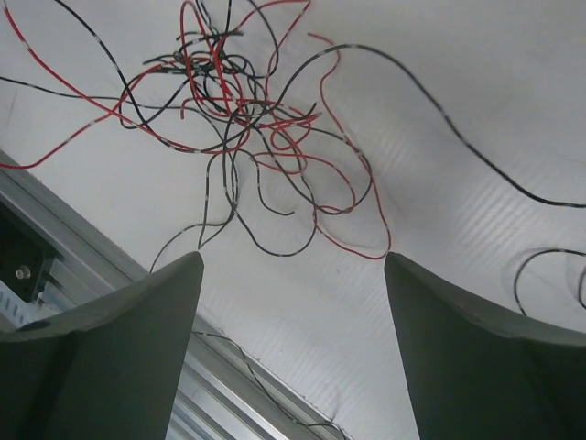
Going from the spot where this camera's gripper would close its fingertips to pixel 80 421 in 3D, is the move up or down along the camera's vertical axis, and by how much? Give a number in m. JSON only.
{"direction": "down", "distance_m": 0.023}

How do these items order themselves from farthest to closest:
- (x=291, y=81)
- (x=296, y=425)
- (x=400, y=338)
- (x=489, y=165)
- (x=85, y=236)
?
1. (x=85, y=236)
2. (x=296, y=425)
3. (x=291, y=81)
4. (x=489, y=165)
5. (x=400, y=338)

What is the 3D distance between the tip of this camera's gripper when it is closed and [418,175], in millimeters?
112

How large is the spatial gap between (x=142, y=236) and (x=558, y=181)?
290 mm

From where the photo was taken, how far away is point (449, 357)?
90 millimetres

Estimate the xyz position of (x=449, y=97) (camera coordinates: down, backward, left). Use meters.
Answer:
(-0.070, -0.206, -0.087)

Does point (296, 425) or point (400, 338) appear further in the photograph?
point (296, 425)

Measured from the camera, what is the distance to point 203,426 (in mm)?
311

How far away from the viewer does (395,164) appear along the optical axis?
0.222 m

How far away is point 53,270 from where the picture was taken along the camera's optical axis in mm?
344

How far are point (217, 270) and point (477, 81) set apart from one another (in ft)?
0.700

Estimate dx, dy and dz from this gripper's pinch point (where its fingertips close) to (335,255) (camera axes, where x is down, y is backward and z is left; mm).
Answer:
(6, -95, -27)

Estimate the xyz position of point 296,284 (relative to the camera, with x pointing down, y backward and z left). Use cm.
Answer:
(4.6, -25.8, 0.1)

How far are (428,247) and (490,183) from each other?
0.050 meters

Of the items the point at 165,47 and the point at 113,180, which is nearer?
the point at 165,47

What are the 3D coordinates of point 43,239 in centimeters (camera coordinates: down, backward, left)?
(1.9, -33.7, 24.0)

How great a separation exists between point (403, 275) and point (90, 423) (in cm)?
10.1

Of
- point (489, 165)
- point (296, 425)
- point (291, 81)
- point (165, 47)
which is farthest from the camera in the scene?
point (296, 425)

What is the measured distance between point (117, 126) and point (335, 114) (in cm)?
17.4

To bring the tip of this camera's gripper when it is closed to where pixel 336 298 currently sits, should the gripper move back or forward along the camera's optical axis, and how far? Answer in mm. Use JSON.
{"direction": "forward", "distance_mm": 101}

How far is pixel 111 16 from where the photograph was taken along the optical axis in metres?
0.265

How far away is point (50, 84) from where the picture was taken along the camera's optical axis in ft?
0.974

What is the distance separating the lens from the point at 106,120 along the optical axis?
284mm

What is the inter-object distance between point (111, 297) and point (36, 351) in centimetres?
4.2

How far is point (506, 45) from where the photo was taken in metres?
0.193

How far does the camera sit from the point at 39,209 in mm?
332

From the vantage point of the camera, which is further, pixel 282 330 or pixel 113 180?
pixel 113 180
